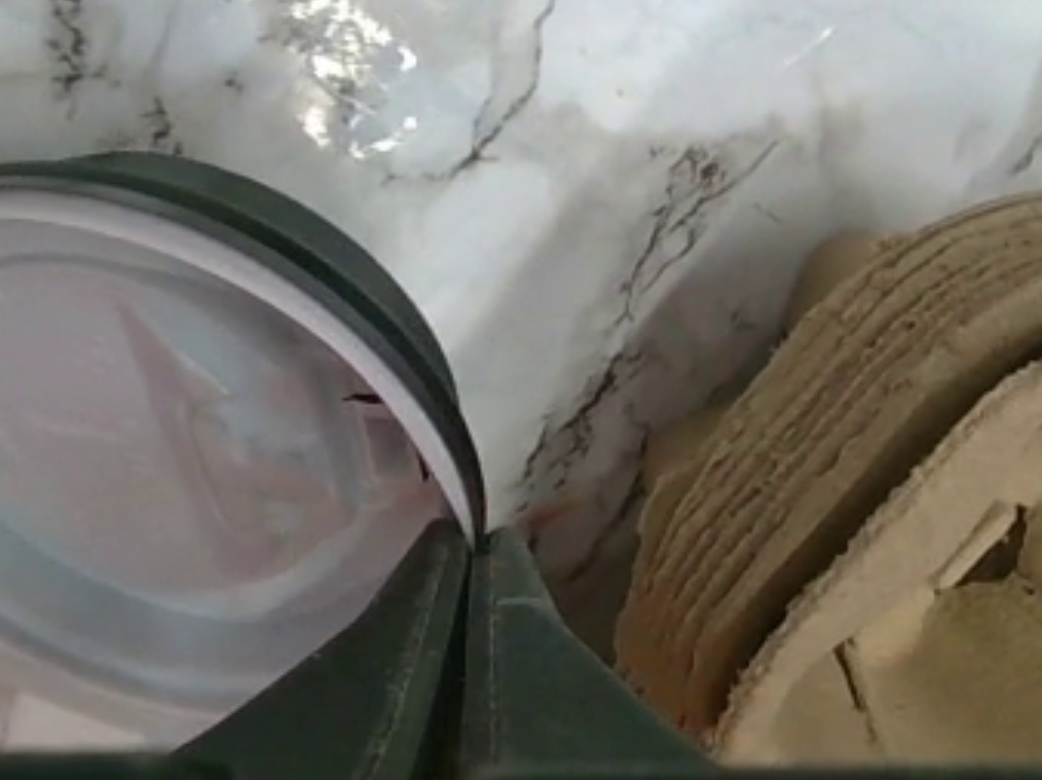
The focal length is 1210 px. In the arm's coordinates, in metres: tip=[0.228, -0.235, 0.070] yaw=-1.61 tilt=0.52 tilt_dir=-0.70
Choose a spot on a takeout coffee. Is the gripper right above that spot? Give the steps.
Takeout coffee: at (103, 463)
Going straight down, the gripper lands at: (433, 483)
Offset right in the picture: about -0.042 m
Offset up in the picture: about 0.000 m
Picture right, in the arm's axes = (cos(yaw), sin(yaw)) = (cos(-1.61), sin(-1.61)) = (-0.039, -0.999)
Picture up, in the arm's axes = (-sin(yaw), cos(yaw)) = (0.999, -0.039)
Move = offset right * picture right + offset up * picture up = -0.042 * (-0.039, -0.999) + 0.000 * (0.999, -0.039) = (0.002, 0.042) m
New position = tip + move = (0.228, -0.235) + (0.002, 0.042) = (0.230, -0.193) m
Distance to move = sqrt(0.002^2 + 0.042^2) = 0.042 m
Lined up (within 0.02 m)? 0.042 >= 0.02, so no
